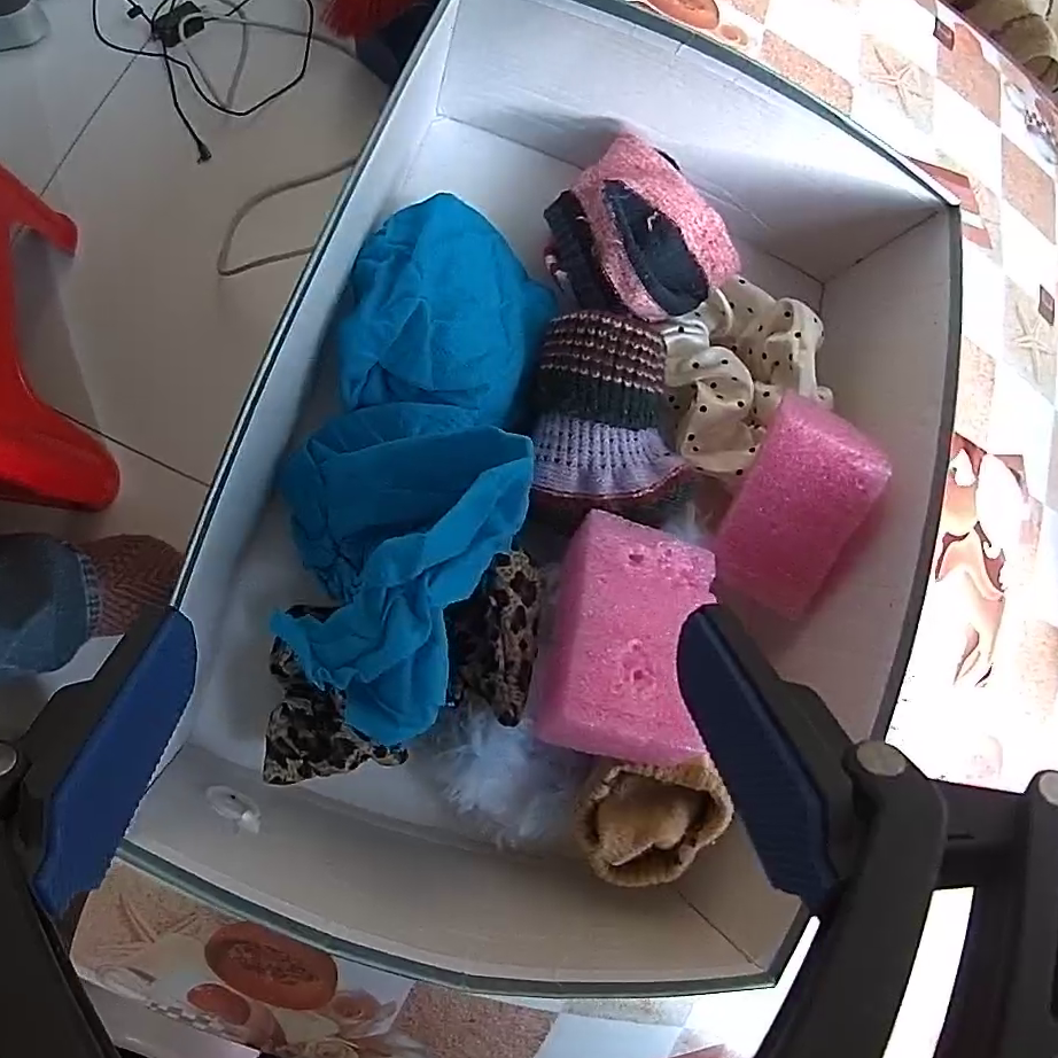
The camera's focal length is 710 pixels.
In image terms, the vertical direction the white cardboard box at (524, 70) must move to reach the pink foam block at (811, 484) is down.
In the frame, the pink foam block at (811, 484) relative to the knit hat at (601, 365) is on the right.
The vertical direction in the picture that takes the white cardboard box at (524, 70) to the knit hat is down.
